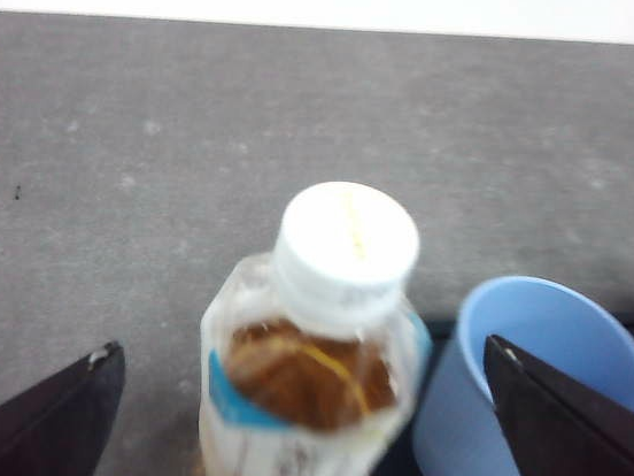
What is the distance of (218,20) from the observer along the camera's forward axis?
1.958 feet

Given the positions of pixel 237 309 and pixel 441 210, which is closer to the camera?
pixel 237 309

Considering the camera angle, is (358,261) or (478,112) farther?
(478,112)

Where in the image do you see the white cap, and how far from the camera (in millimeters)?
(347,243), 114 millimeters

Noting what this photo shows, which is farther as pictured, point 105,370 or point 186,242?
point 186,242

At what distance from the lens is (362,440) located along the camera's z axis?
13.7 cm

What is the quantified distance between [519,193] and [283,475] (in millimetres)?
394

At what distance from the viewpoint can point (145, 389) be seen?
0.300 meters

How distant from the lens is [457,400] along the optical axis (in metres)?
0.228

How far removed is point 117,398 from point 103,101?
16.32 inches

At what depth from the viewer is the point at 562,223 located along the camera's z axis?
0.458 metres

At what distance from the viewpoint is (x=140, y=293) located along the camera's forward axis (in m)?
0.342

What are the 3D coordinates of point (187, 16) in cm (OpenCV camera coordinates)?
(-14.7, -25.1, 58.7)

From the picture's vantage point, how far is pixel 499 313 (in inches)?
10.08

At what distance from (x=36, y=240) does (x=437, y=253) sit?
0.957 feet

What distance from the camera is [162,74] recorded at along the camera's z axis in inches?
20.28

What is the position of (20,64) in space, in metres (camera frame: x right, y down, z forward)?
(-0.281, -0.164, 0.487)

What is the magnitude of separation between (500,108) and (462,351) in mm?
423
